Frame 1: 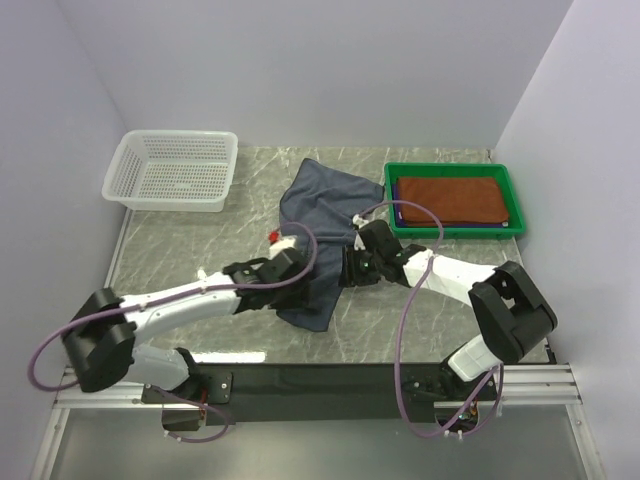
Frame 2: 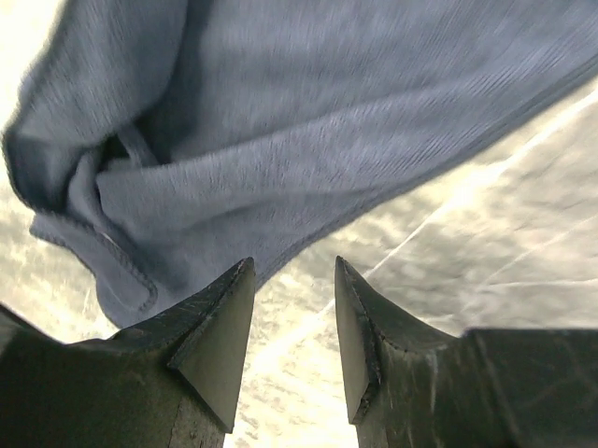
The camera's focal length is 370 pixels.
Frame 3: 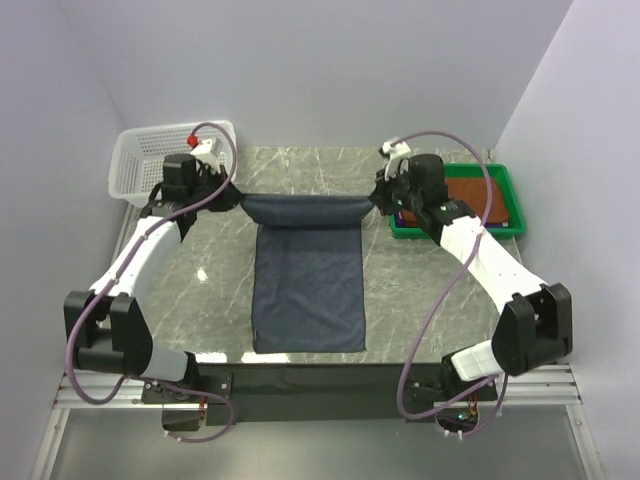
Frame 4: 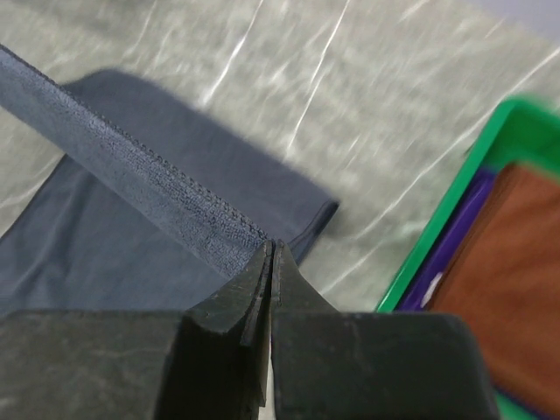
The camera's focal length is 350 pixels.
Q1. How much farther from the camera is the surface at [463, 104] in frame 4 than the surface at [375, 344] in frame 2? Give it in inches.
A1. 11.8 inches

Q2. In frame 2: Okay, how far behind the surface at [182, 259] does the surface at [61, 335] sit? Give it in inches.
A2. 3.4 inches

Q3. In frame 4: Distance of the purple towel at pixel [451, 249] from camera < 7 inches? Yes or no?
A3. no

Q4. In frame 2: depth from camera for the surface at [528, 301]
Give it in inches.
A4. 5.8 inches

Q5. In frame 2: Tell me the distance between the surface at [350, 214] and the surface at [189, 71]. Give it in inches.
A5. 3.9 inches

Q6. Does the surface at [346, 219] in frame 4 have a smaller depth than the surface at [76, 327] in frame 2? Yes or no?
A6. no

